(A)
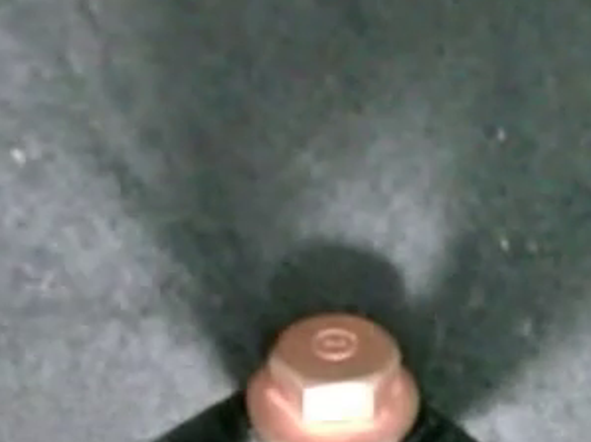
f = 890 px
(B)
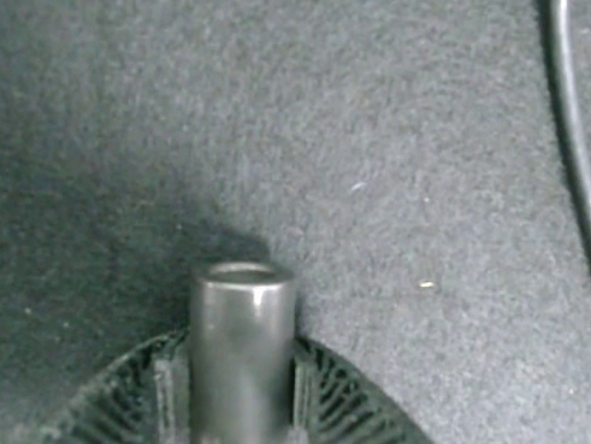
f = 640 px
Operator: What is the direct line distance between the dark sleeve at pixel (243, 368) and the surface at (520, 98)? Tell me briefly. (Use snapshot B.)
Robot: Roughly 7.2 cm.
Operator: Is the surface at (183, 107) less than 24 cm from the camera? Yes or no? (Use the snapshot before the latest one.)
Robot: yes
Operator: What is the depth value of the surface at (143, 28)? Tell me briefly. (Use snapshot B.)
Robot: The camera is 11.6 cm from the surface at (143, 28).
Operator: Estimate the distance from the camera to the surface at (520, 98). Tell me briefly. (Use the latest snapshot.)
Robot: It's 12.4 cm away.
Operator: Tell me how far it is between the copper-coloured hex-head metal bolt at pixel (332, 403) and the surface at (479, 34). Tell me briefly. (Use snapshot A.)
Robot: Roughly 4.5 cm.
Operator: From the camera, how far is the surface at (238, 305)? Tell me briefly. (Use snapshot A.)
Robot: That's 11.7 cm.
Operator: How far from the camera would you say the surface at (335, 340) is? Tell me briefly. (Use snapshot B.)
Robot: That's 12.7 cm.
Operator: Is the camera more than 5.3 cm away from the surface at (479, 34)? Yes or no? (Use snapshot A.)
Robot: yes
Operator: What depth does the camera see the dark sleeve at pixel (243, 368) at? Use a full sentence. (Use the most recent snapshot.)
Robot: The camera is 11.2 cm from the dark sleeve at pixel (243, 368).
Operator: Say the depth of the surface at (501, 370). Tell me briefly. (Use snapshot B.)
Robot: It's roughly 13.1 cm from the lens.
